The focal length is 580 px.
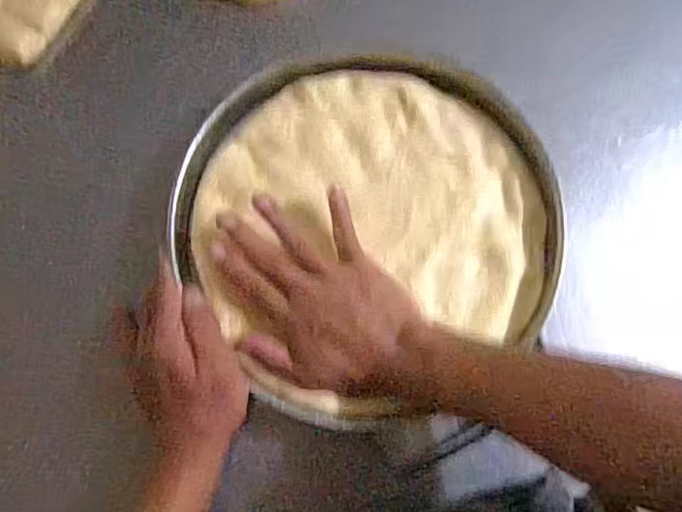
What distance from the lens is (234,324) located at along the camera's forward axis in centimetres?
46.5

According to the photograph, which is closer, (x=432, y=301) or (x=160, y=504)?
(x=160, y=504)

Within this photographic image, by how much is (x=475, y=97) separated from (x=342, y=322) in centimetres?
23.5

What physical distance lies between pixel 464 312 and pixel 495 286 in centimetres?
3.5

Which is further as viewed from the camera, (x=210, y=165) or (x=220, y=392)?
(x=210, y=165)

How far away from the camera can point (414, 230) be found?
0.495 metres

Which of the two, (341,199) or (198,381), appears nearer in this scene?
(198,381)

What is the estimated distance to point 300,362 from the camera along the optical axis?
17.51 inches

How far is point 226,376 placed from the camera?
42.6 centimetres

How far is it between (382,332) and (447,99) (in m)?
0.224

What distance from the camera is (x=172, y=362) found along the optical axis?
0.419 meters

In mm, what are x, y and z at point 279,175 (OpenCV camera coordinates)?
(-53, -70, 503)

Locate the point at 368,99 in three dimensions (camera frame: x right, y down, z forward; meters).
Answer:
(0.025, -0.141, 0.521)

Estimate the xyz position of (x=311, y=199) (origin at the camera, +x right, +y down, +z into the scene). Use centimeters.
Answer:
(-2.6, -4.9, 49.7)

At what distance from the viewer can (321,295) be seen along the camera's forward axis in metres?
0.447

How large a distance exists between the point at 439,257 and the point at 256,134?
19.2 centimetres

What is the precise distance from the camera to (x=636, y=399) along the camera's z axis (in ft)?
1.090

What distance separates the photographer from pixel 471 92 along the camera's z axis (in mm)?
510

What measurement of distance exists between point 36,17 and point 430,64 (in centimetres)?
37.0

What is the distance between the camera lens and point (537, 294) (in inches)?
18.67

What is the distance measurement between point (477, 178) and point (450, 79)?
9.2 cm

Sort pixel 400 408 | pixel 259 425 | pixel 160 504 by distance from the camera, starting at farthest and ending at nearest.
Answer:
pixel 259 425 > pixel 400 408 > pixel 160 504

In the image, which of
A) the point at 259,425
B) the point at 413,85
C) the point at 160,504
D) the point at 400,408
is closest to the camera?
the point at 160,504
